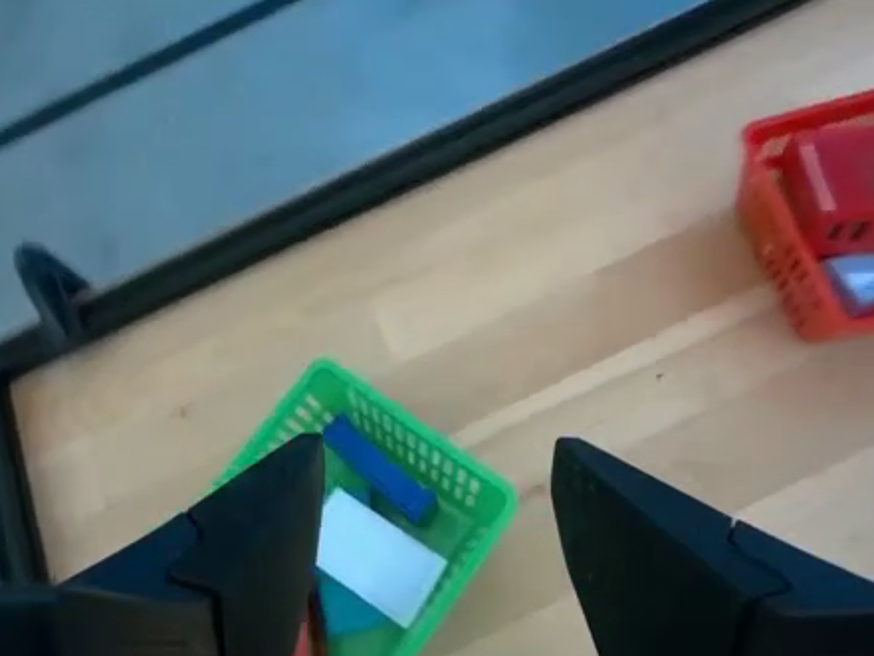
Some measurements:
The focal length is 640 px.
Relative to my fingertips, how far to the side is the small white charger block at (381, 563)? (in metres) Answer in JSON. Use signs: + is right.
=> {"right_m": -0.008}
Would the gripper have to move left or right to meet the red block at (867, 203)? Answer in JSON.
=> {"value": "right"}
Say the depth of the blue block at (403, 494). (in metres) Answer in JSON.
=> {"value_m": 0.296}
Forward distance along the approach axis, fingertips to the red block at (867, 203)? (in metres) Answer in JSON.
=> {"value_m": 0.184}
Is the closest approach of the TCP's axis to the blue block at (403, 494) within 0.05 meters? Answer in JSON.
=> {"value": false}
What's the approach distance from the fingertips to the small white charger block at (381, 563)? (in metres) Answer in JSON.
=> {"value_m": 0.142}
